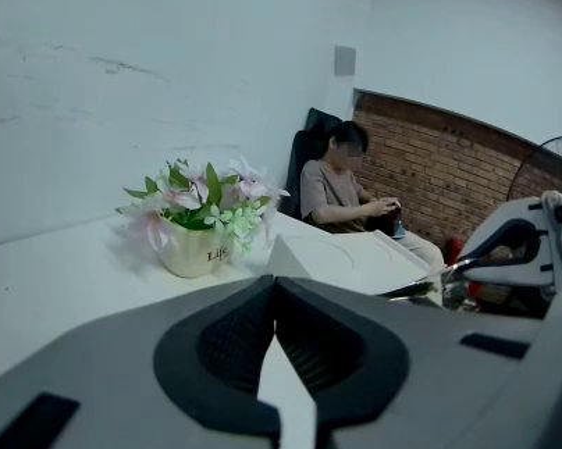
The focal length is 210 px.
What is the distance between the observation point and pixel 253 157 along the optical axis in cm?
77.8

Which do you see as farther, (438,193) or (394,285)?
(438,193)

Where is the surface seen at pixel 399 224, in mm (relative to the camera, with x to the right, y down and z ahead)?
(641, 20, 1071)

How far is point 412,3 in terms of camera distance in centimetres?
85.9

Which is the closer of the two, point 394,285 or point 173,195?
point 173,195

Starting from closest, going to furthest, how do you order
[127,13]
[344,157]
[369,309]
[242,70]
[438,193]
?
[369,309] → [127,13] → [242,70] → [344,157] → [438,193]

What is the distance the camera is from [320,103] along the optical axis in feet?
4.105

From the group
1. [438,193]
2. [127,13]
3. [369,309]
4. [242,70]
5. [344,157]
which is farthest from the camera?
[438,193]

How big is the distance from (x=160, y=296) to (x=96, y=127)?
29.7 cm

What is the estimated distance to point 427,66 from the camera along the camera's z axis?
102.8 centimetres

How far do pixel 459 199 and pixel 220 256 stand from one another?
185.8 cm

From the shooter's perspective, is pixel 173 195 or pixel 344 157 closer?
pixel 173 195

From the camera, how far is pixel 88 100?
0.222m

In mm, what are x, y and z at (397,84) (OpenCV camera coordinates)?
(851, -954, 1165)

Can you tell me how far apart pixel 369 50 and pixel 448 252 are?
1.666 meters

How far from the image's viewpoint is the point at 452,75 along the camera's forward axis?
3.227ft

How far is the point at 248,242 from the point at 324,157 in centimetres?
97.7

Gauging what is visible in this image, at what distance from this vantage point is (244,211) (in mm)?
268

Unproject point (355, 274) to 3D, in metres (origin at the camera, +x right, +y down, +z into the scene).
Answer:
(0.106, 0.074, 0.301)

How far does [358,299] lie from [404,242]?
1.069m

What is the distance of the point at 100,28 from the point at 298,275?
484mm

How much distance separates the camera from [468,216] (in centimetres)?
140.3

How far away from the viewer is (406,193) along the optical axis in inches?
61.28
